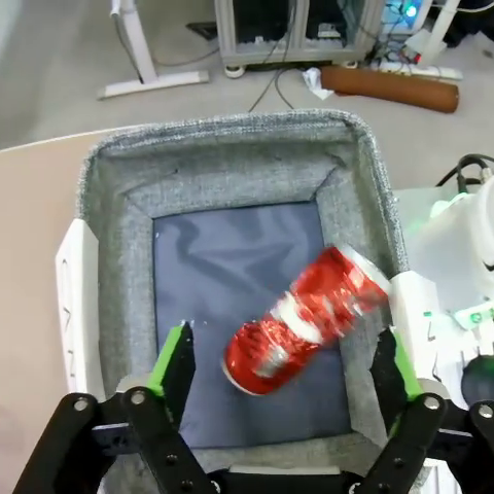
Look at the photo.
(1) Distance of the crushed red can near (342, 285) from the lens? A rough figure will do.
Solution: Approx. 0.24 meters
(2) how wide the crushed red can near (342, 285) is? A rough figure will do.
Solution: Approx. 0.04 meters
